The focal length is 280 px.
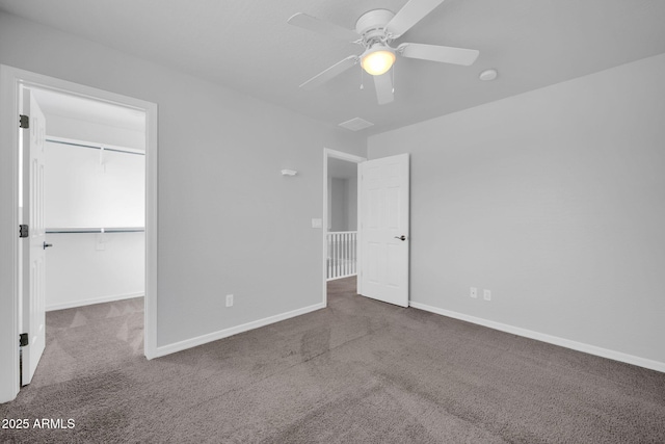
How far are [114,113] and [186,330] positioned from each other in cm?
302

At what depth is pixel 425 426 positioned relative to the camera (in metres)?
1.66

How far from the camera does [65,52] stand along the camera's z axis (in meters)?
2.08

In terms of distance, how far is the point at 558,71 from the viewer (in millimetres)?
2531

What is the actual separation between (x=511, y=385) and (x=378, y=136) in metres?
3.53

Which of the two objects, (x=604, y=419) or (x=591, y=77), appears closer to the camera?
(x=604, y=419)

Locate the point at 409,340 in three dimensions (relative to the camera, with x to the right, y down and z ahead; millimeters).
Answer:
(798, 1221, 2855)

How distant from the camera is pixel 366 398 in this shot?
192 cm

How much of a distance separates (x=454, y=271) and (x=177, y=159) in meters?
3.39

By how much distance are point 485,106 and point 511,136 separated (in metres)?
0.49

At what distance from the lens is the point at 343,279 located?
5867mm

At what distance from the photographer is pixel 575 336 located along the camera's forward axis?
8.86 ft

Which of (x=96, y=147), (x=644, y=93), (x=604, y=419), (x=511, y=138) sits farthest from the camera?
(x=96, y=147)

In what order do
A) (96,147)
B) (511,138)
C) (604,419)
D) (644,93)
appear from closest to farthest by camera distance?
(604,419) < (644,93) < (511,138) < (96,147)

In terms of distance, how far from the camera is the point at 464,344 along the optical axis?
2.77 metres

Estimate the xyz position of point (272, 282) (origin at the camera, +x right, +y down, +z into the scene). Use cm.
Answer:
(-72, 73, 334)

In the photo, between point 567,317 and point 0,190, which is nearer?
point 0,190

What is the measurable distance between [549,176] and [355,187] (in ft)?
20.8

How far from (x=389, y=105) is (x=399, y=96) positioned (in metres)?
0.25

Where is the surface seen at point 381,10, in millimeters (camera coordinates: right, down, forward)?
(309, -1322, 1736)

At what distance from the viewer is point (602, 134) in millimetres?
2562

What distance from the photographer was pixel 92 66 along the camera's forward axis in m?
2.19

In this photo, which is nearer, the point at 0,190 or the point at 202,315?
the point at 0,190
